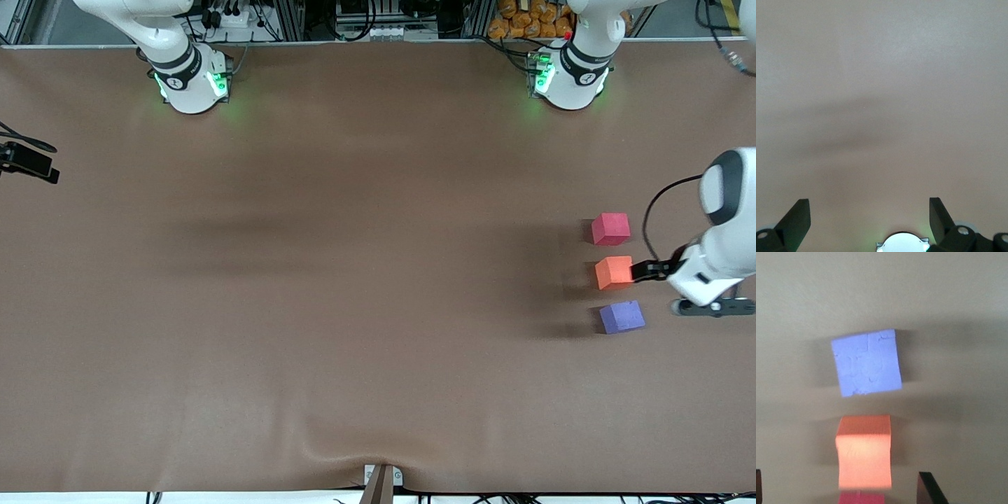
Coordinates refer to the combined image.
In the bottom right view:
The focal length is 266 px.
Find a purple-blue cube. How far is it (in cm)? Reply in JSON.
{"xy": [867, 362], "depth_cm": 26.0}
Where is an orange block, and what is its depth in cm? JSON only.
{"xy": [864, 451], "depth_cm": 28.5}
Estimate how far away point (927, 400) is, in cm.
32.4
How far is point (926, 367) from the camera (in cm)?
31.4
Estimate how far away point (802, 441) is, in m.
0.35
